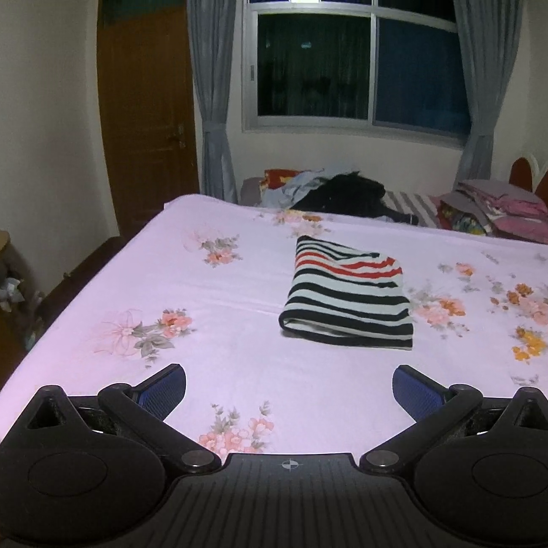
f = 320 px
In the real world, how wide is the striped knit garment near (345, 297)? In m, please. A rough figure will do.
0.20 m.
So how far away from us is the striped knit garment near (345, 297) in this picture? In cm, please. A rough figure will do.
52 cm.
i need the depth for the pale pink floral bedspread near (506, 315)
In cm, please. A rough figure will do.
56 cm.
